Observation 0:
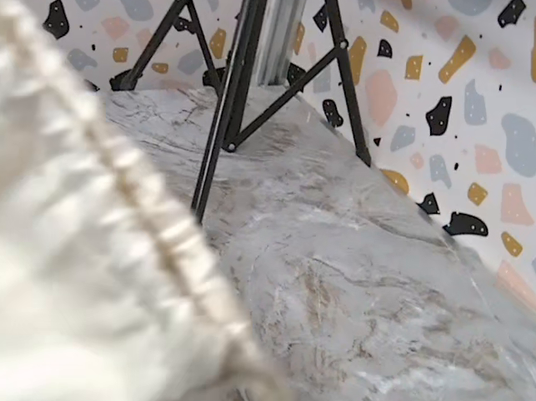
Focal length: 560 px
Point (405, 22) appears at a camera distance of 0.686 m.
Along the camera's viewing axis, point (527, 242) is 0.579 m out.
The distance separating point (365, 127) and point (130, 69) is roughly 0.322 m.
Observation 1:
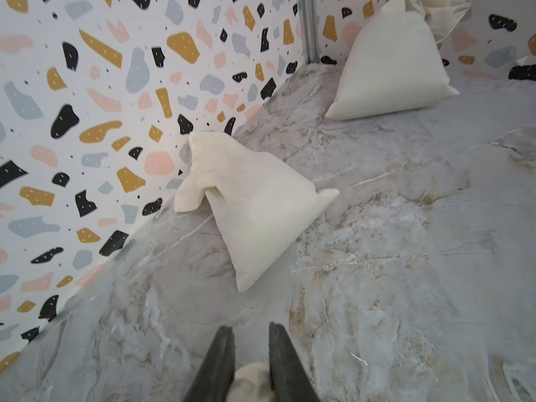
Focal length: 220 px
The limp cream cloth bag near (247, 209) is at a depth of 0.284 m.
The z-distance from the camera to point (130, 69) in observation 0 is 0.770 m.
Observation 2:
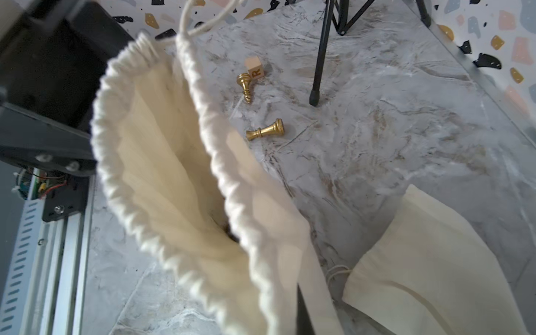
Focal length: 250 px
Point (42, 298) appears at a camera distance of 0.401 m.
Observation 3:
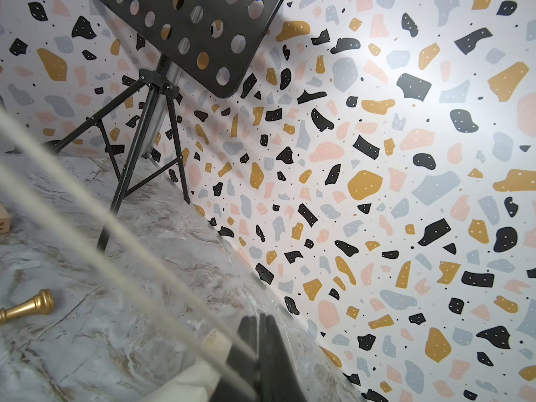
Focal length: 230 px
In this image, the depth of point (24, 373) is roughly 0.237 m.
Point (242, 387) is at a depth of 0.061 m.
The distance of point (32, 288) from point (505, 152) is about 0.738 m.
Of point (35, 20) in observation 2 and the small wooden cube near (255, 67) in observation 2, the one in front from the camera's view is point (35, 20) in observation 2.
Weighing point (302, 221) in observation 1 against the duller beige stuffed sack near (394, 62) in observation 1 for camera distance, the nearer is point (302, 221) in observation 1.
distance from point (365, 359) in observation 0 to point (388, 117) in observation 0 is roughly 0.347 m
